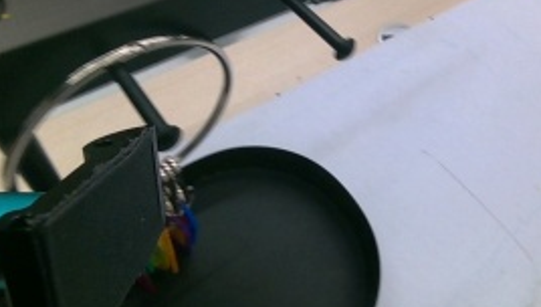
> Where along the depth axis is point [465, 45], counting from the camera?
16.7 in
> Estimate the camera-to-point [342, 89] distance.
14.9 in
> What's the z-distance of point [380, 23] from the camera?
18.0 in
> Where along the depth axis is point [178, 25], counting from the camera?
5.8 in
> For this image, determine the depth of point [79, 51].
5.3 in
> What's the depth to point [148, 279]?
11.1 in
